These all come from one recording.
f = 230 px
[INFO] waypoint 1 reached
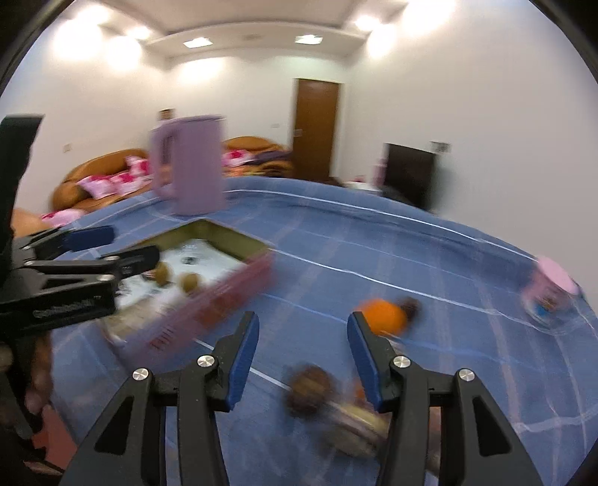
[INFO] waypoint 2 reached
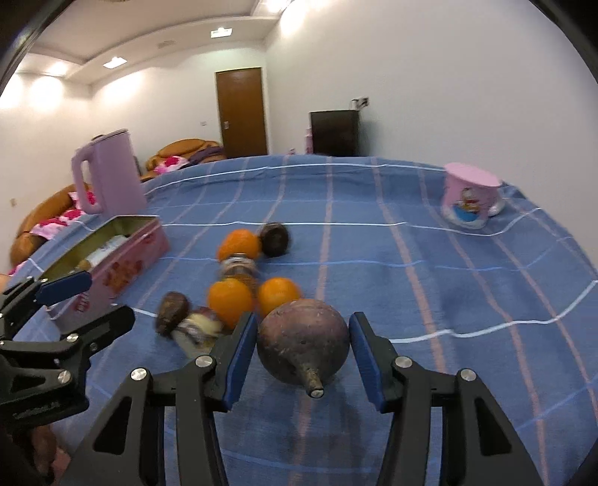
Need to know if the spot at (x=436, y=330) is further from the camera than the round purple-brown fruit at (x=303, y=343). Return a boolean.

True

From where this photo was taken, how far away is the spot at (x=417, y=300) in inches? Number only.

7.0

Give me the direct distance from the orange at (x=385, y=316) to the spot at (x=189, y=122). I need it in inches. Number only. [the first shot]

18.2

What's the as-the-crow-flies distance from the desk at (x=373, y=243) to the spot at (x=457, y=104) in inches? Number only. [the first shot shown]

62.2

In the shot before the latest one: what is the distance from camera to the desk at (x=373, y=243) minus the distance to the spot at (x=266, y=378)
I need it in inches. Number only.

8.8

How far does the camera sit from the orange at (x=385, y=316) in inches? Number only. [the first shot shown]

7.4

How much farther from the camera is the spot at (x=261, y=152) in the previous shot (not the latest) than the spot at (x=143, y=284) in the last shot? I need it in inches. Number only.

127.2

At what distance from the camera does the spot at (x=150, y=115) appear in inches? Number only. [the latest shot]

114.3

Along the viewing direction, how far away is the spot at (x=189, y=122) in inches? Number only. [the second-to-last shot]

14.0

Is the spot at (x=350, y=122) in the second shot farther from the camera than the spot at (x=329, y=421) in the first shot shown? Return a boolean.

True

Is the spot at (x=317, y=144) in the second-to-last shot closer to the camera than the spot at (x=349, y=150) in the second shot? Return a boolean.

False

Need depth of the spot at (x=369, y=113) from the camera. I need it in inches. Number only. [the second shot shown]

55.0

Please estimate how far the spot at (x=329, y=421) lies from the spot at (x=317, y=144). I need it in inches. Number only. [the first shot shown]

180.1

